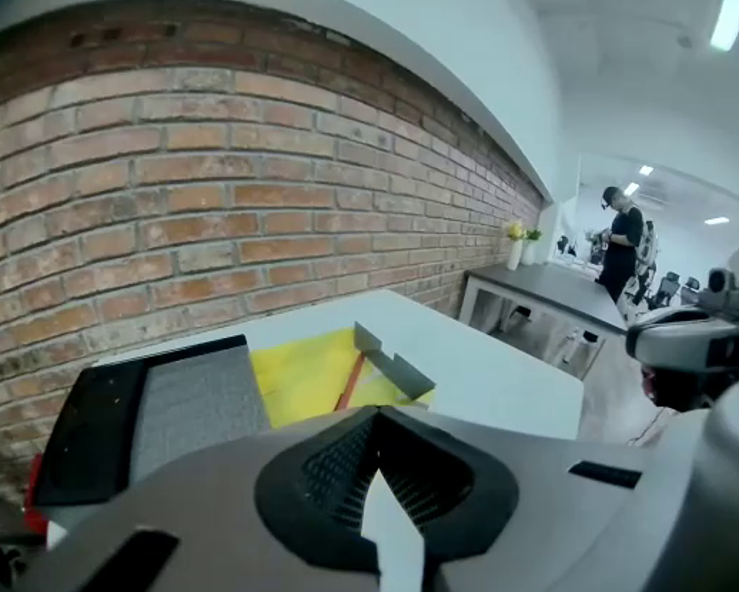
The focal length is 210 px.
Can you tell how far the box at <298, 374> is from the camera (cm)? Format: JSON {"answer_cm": 31.2}
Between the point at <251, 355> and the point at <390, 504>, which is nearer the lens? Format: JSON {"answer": "point at <390, 504>"}
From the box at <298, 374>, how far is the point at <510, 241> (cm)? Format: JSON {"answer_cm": 169.8}
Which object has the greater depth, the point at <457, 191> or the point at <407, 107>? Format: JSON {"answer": "point at <457, 191>"}
